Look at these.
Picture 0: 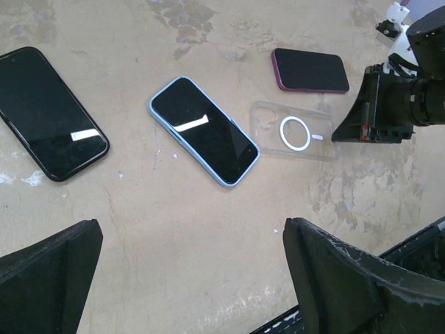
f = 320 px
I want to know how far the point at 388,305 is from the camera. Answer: 68 mm
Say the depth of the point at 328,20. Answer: 587 mm
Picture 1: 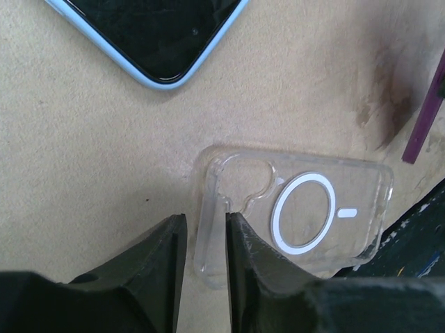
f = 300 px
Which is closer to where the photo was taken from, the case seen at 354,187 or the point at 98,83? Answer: the point at 98,83
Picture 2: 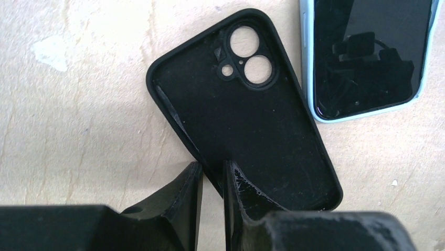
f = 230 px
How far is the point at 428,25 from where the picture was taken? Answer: 128 mm
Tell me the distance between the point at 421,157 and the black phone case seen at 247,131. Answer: 147 mm
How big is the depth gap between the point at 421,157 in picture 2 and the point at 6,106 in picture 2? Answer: 53 mm
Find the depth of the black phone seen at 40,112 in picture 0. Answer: 333 mm
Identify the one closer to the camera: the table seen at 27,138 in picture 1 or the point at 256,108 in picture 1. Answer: the table seen at 27,138 in picture 1
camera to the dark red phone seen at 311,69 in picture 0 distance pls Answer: 523 mm
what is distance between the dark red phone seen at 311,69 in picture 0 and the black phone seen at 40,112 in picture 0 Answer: 404 mm
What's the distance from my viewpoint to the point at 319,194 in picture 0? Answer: 468 mm
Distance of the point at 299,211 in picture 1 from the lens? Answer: 191 mm
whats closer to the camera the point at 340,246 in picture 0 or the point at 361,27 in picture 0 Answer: the point at 340,246 in picture 0
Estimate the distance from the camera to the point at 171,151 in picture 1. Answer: 142 mm
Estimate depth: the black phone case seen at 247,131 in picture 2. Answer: 145 mm
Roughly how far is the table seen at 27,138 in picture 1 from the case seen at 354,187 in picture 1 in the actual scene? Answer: 197 mm
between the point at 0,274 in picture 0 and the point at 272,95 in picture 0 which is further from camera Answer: the point at 272,95 in picture 0
